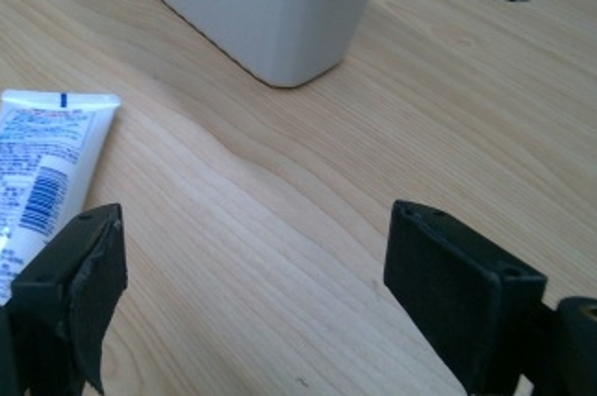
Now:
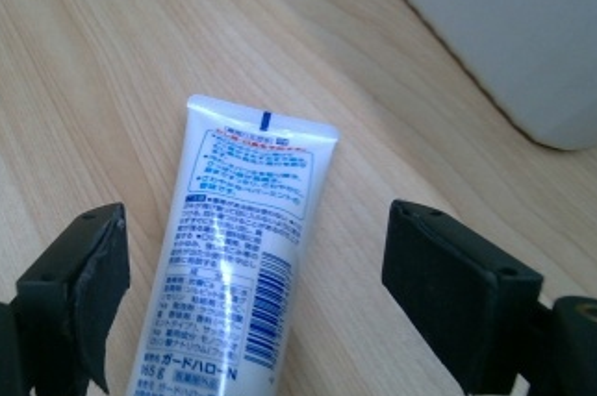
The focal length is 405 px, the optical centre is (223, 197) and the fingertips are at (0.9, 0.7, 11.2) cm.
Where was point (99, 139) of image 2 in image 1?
out of view
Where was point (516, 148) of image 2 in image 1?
[259, 92]
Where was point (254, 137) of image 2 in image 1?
[55, 112]
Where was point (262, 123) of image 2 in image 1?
[61, 102]
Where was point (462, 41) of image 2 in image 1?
[214, 31]
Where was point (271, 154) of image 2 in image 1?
[64, 118]
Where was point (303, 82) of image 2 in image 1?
[98, 74]
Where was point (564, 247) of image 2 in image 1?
[297, 147]
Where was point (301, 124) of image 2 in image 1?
[91, 98]
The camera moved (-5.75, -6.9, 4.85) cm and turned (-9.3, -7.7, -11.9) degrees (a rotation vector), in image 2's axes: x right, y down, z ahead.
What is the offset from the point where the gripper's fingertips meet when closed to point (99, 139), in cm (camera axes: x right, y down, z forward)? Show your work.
Same point in image 1: out of view, so can't triangulate
Depth ≈ 16.5 cm
Right of the camera = (x - centre x) × depth / focal length = (99 - 223) × 16.5 / 405 = -5.1 cm
Down from the camera = (y - centre y) × depth / focal length = (139 - 197) × 16.5 / 405 = -2.4 cm
Offset = (right, down, depth) - fingertips = (-5.1, -2.4, 16.5) - (0.9, 0.7, 11.2) = (-6.0, -3.1, 5.3) cm
Between the fingers? no
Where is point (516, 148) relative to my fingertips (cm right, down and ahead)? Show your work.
Same point in image 1: (259, 92)
Lens distortion: small
With the camera's turn undone = (259, 92) rotated by (9.3, 7.7, 11.9) degrees = (348, 31)
Shift in x = 348 - 516 = -168 px
Pixels from centre = 348 - 223 = 125 px
Depth = (focal length × move right - pixels from centre × move ahead) / shift = (405 × (-5.75) - 125 × 4.85) / (-168) = (-2328.75 - 606.25) / (-168) = -2935 / (-168) = 17.5 cm
Right of the camera = (x - centre x) × depth / focal length = (516 - 223) × 17.5 / 405 = 12.7 cm
Down from the camera = (y - centre y) × depth / focal length = (148 - 197) × 17.5 / 405 = -2.1 cm
Offset = (right, down, depth) - fingertips = (12.7, -2.1, 17.5) - (0.9, 0.7, 11.2) = (11.8, -2.8, 6.3) cm
Between the fingers? no
